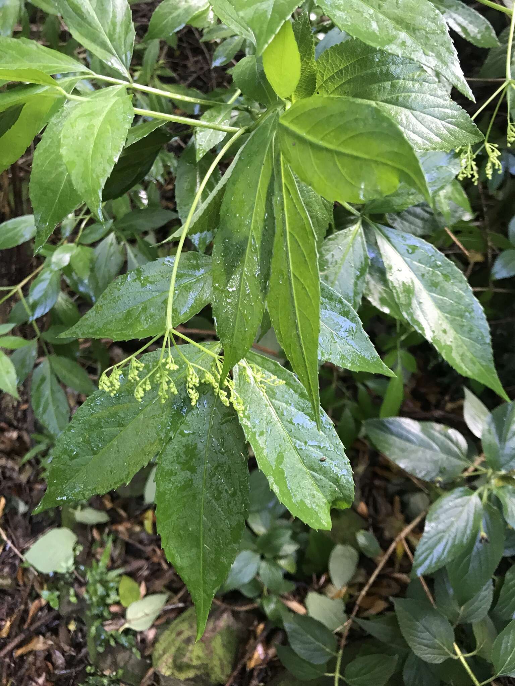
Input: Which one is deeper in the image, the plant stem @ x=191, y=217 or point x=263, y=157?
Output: plant stem @ x=191, y=217
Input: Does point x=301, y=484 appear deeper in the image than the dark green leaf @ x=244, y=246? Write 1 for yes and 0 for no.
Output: 1
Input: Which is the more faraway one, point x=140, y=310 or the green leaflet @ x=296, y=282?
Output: point x=140, y=310
